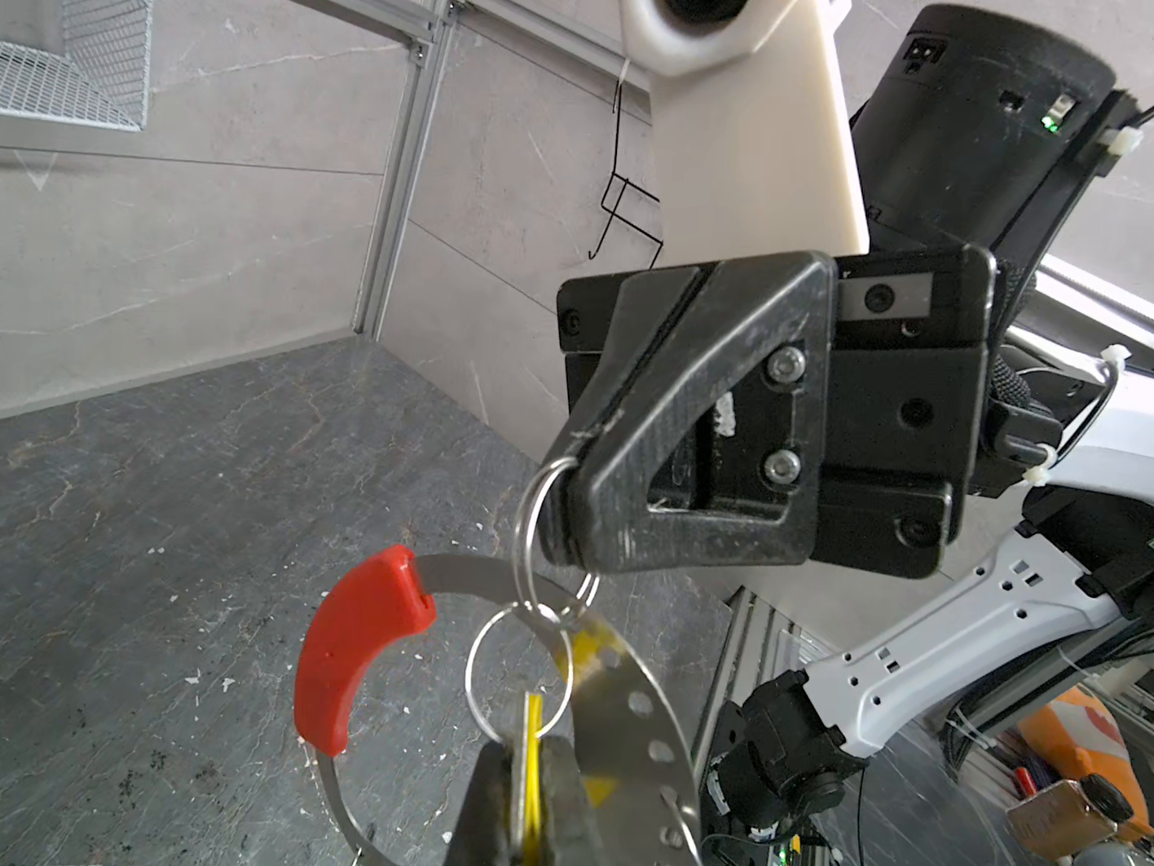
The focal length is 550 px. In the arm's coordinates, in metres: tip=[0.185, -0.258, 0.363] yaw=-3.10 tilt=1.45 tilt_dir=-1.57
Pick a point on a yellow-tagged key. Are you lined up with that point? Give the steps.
Yellow-tagged key: pixel (527, 743)
Where the gripper would land if lowered straight down: (522, 780)
Gap right in the picture ≈ -0.002 m
Gap up in the picture ≈ 0.001 m
Picture right, in the arm's axes = (cos(yaw), sin(yaw)) = (cos(-3.10), sin(-3.10)) = (-0.999, -0.042)
Picture up, in the arm's axes = (-sin(yaw), cos(yaw)) = (0.042, -0.999)
Move = gap right × picture right + gap up × picture up = -0.002 × (-0.999, -0.042) + 0.001 × (0.042, -0.999) = (0.002, -0.001) m
Goal = tip + move = (0.185, -0.258) + (0.002, -0.001) = (0.187, -0.259) m
Distance to move = √(0.002² + (-0.001)²) = 0.002 m
Lined up (within 0.02 m)? 0.002 < 0.02, so yes
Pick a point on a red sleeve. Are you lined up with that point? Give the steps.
Red sleeve: pixel (350, 658)
Where the gripper would land if lowered straight down: (522, 780)
Gap right in the picture ≈ -0.033 m
Gap up in the picture ≈ 0.020 m
Picture right, in the arm's axes = (cos(yaw), sin(yaw)) = (cos(-3.10), sin(-3.10)) = (-0.999, -0.042)
Picture up, in the arm's axes = (-sin(yaw), cos(yaw)) = (0.042, -0.999)
Move = gap right × picture right + gap up × picture up = -0.033 × (-0.999, -0.042) + 0.020 × (0.042, -0.999) = (0.034, -0.019) m
Goal = tip + move = (0.185, -0.258) + (0.034, -0.019) = (0.219, -0.277) m
Distance to move = √(0.034² + (-0.019)²) = 0.039 m
Lined up (within 0.02 m)? 0.039 ≥ 0.02, so no
